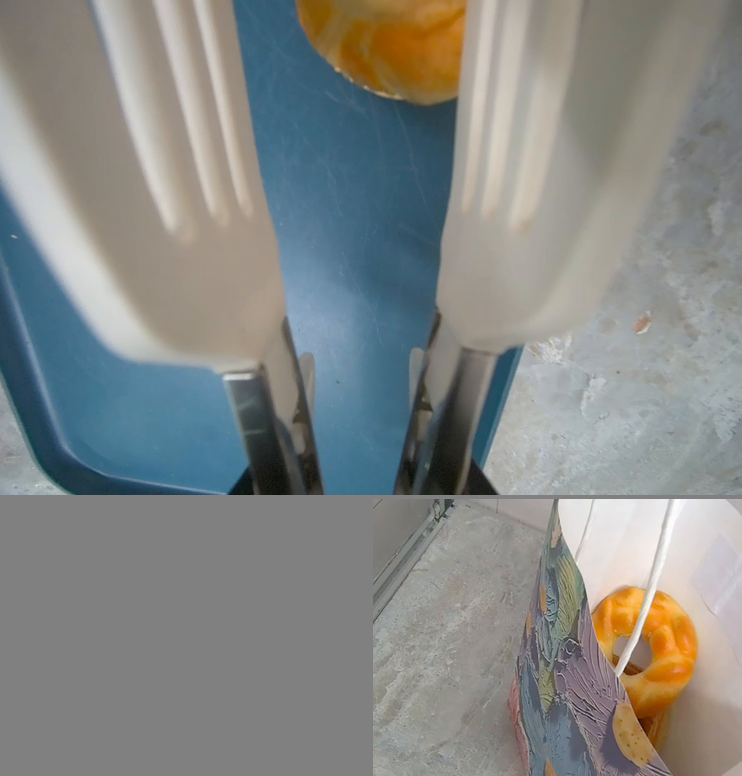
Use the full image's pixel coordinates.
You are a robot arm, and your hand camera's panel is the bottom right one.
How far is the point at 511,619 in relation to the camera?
20.07 inches

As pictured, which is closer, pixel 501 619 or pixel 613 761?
pixel 613 761

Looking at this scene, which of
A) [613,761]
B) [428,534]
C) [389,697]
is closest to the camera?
[613,761]

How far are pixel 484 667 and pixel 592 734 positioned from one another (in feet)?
0.97

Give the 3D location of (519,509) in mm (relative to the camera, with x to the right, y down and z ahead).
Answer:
(-66, -201, 662)

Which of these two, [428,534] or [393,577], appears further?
[428,534]

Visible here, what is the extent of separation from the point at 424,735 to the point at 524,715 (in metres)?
0.13

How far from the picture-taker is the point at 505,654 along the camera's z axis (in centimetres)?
47.3

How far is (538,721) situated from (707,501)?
8.01 inches

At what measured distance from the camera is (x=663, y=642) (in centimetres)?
32.5

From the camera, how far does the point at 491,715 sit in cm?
41.6

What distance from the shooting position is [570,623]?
0.21m

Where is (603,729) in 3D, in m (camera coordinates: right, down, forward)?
(0.021, 0.041, 0.166)

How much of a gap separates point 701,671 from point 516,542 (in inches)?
15.39

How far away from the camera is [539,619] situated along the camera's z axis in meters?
0.25

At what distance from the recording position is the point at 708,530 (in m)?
0.29

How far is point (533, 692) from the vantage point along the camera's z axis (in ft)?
0.94

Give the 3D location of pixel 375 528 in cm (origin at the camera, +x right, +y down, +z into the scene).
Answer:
(-24.4, -13.2, 51.6)

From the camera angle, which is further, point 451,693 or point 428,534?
point 428,534

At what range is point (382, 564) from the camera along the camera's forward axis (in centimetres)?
54.7

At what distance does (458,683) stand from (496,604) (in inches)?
5.27

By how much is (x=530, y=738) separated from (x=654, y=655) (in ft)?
0.44

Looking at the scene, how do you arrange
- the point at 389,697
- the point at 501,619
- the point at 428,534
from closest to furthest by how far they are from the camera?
the point at 389,697 < the point at 501,619 < the point at 428,534
